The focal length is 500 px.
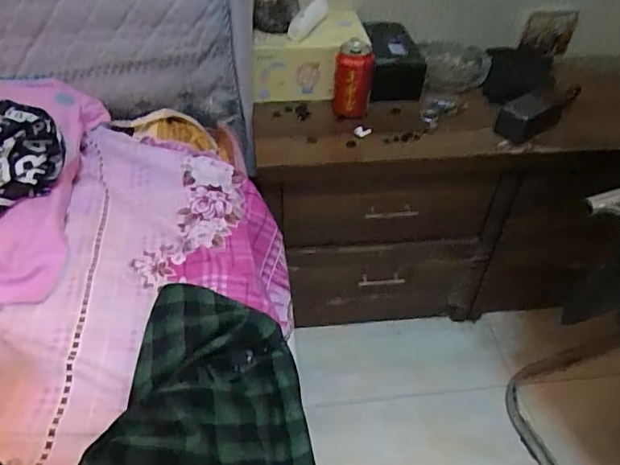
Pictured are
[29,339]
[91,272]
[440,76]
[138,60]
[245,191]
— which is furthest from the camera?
[440,76]

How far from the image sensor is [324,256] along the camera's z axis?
0.959 metres

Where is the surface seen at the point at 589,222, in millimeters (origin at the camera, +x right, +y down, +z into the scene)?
(530, -19, 941)

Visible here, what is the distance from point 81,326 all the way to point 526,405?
0.840 meters

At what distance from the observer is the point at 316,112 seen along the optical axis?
2.885ft

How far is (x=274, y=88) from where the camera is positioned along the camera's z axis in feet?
2.910

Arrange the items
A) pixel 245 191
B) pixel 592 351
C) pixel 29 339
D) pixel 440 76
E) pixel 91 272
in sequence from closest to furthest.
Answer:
pixel 29 339
pixel 91 272
pixel 245 191
pixel 440 76
pixel 592 351

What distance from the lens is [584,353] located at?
1.042 metres

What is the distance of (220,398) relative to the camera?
0.511 meters

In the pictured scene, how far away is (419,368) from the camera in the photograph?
1059 millimetres

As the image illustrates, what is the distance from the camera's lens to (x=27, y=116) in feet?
2.228

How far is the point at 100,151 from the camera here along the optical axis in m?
0.763

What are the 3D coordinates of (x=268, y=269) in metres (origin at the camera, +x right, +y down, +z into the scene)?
(-0.063, 0.057, 0.757)

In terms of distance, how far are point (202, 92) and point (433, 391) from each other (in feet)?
2.426

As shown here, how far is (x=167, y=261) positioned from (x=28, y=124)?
0.271 m

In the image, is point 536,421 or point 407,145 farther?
point 536,421

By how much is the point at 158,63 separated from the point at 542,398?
37.45 inches

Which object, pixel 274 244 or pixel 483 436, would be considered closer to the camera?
pixel 274 244

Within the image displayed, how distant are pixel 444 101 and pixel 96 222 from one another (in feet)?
1.982

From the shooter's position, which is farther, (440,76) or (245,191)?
(440,76)

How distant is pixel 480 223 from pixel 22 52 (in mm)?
834

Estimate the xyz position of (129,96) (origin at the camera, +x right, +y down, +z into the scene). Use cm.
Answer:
(-30.9, -23.3, 84.8)

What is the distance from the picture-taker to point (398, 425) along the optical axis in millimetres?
975
